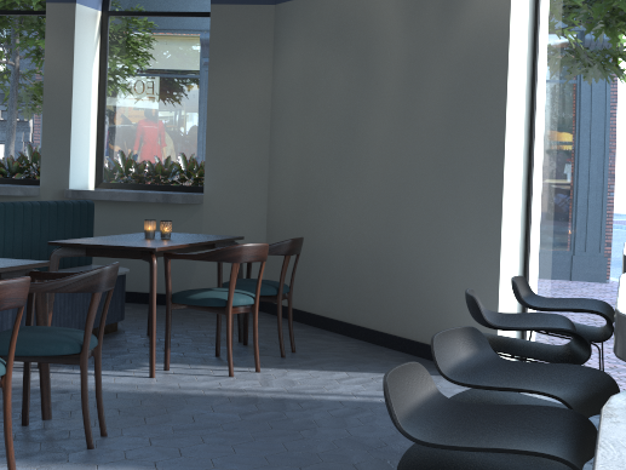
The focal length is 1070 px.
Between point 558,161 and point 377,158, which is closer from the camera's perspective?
point 558,161

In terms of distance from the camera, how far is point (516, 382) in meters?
2.57

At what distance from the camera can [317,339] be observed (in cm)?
799

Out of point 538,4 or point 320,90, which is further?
point 320,90

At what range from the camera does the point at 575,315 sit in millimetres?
6269

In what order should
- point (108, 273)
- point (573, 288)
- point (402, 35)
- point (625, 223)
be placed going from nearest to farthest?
1. point (108, 273)
2. point (625, 223)
3. point (573, 288)
4. point (402, 35)

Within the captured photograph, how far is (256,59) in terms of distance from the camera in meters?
9.44

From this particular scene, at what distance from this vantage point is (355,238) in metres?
8.13

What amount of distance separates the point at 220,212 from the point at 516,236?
363 centimetres

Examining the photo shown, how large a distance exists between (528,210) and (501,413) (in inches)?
181

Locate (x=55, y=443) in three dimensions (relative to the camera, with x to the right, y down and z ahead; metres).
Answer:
(-1.11, 0.91, 4.85)

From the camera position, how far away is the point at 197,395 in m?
5.93

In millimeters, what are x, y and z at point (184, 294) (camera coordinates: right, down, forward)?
(-763, 357, 6587)

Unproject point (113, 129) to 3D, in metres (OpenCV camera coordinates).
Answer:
(-1.88, -1.01, 10.41)

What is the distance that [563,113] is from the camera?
6359 mm

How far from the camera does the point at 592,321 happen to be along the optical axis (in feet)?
20.1

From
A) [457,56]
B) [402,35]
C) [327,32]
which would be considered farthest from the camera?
[327,32]

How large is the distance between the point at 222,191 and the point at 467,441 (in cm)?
773

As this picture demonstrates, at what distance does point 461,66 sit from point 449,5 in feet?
1.47

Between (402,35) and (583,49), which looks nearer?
(583,49)

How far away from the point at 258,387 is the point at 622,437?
5347mm

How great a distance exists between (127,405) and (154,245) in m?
1.22

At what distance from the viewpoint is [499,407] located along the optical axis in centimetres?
218
